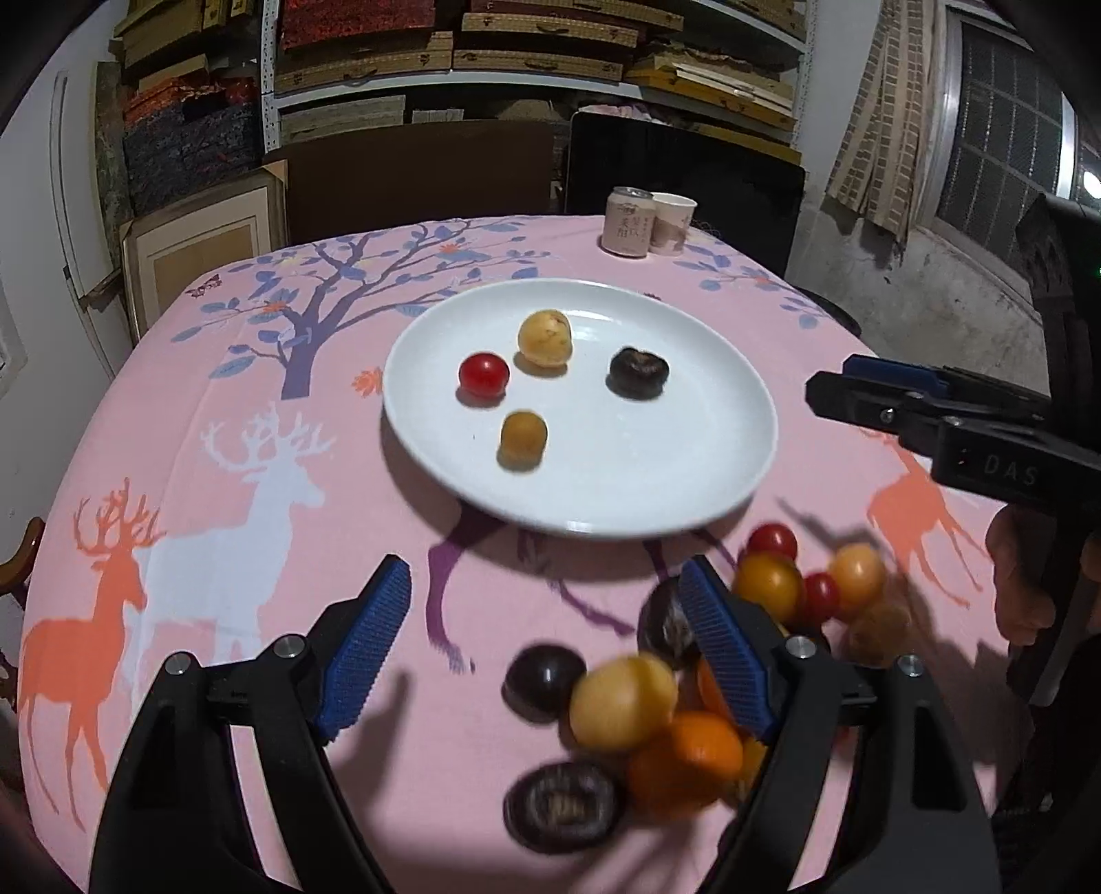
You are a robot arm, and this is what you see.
Of the paper cup or the red cherry tomato at (484, 375), which would a left-moving sweep hit last? Format: JSON
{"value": "the red cherry tomato"}
Sweeping a sheet leftward across the whole view, which ends up covered first: the red cherry tomato at (484, 375) or the paper cup? Format: JSON
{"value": "the paper cup"}
